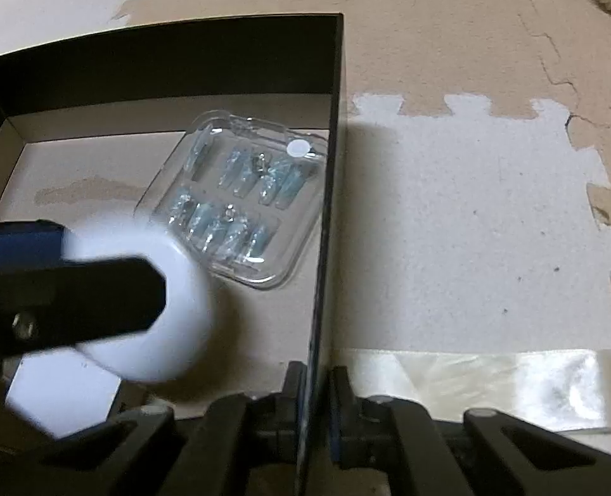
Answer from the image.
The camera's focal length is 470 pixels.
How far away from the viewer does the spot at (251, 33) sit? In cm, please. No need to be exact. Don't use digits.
Eighteen centimetres.
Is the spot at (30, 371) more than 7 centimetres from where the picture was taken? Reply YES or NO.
YES.
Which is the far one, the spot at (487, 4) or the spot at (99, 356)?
The spot at (487, 4).
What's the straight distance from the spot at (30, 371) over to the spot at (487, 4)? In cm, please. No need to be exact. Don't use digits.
Thirty-three centimetres.
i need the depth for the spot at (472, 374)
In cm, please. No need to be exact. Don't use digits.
Sixteen centimetres.
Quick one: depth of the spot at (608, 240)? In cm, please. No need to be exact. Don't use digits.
Eighteen centimetres.
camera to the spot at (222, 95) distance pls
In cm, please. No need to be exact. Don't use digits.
Twenty-one centimetres.
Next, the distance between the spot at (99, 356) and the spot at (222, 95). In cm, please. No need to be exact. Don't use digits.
Thirteen centimetres.
